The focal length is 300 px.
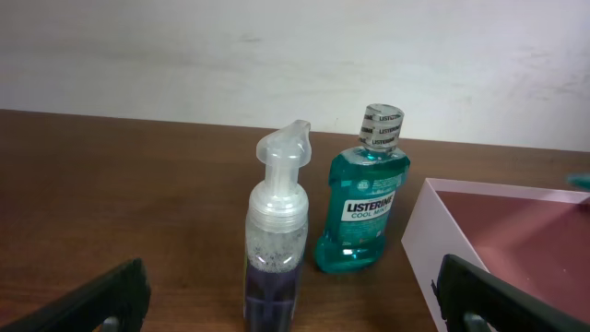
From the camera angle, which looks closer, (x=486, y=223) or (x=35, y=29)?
(x=486, y=223)

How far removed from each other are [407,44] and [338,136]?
214 mm

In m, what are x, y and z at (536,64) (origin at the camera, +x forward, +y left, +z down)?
(0.585, -0.475, -0.203)

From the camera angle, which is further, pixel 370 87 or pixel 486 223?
pixel 370 87

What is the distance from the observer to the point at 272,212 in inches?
7.59

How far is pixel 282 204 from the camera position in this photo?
194mm

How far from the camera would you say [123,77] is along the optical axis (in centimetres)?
55.8

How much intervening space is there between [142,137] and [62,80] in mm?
195

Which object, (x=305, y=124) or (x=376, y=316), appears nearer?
(x=305, y=124)

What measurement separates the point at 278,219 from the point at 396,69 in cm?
48.8

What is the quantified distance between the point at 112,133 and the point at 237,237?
35.8 cm

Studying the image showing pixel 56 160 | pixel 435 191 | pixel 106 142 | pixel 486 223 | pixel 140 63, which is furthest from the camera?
pixel 140 63

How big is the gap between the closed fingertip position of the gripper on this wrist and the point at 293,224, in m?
0.103

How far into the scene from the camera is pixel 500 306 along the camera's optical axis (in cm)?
6.7

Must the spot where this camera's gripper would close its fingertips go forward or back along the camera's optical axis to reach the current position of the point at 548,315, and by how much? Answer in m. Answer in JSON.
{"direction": "back", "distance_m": 0.036}

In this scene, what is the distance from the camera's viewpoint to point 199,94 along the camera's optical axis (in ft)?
1.908

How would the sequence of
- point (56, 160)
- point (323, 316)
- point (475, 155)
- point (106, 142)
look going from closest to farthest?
point (323, 316) < point (56, 160) < point (106, 142) < point (475, 155)

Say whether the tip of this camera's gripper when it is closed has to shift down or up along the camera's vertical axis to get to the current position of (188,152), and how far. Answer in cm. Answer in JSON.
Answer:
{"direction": "up", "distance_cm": 5.8}

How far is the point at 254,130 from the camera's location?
60.8cm

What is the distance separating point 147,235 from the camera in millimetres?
334

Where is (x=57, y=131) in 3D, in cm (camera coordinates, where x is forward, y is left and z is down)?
(52.4, 42.3, -6.2)

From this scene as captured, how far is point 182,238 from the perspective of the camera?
1.102ft

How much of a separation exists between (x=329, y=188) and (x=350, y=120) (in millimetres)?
225

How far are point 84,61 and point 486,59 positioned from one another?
0.756 m

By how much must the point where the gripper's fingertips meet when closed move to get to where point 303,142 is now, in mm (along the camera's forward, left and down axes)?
(98, -6, -49)

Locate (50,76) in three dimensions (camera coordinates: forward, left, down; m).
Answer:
(0.548, 0.456, -0.168)

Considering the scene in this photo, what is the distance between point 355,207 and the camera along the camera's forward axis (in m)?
0.266
